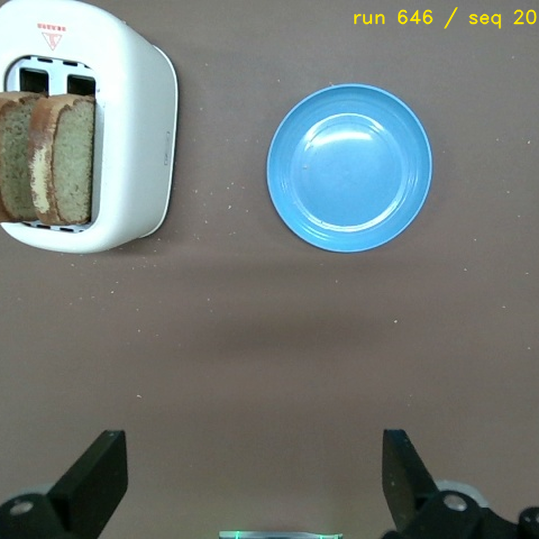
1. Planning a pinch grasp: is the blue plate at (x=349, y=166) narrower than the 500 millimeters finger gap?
Yep
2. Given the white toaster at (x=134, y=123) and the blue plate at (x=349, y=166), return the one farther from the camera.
blue plate
